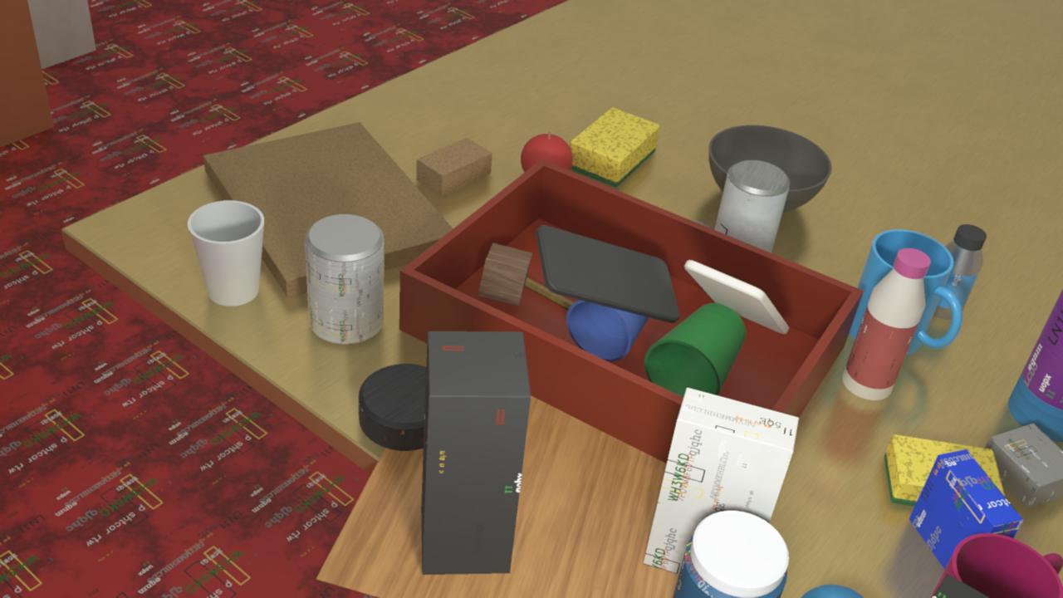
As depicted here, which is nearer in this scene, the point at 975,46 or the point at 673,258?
the point at 673,258

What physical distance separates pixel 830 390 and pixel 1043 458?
20.0 centimetres

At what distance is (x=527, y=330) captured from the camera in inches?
40.61

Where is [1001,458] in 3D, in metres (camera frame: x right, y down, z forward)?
(0.430, 0.146, 1.031)

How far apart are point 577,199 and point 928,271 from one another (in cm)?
38.0

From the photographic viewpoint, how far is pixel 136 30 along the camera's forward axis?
321.1cm

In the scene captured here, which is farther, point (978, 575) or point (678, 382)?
point (678, 382)

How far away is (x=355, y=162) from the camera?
1321mm

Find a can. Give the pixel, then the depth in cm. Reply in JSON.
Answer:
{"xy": [345, 278], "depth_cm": 105.1}

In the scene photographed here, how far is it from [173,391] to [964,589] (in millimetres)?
1642

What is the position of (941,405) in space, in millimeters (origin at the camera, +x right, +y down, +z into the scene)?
(405, 106, 1113)

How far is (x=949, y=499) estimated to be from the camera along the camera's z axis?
36.76 inches

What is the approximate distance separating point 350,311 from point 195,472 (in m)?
1.025

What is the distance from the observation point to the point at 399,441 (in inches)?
39.03

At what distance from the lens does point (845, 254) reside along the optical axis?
4.267 ft

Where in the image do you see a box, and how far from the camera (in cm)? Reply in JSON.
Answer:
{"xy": [717, 469], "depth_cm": 84.1}

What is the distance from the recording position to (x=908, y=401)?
1.114 metres

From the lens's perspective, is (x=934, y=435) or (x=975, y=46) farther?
(x=975, y=46)

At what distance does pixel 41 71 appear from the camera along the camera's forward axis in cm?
267.9
